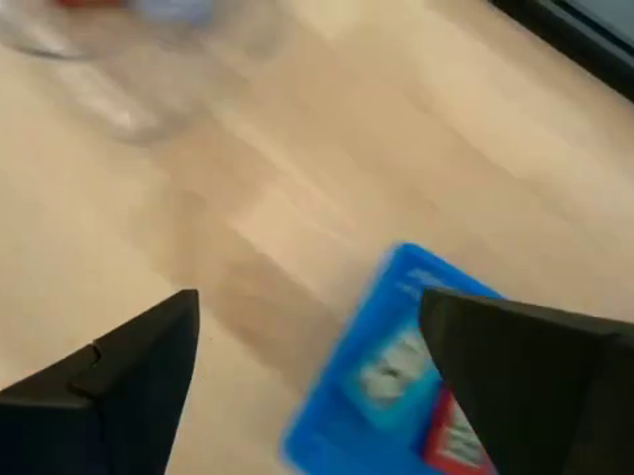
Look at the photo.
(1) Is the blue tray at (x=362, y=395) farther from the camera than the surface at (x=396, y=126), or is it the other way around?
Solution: The surface at (x=396, y=126) is more distant.
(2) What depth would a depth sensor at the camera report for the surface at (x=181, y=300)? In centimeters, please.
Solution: Its depth is about 9.5 cm.
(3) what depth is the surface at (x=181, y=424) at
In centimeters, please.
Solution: Approximately 22.9 cm.
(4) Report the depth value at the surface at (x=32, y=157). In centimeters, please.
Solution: Somewhere near 24.7 cm.
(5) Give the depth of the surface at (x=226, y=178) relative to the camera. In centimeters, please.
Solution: Close to 26.1 cm.
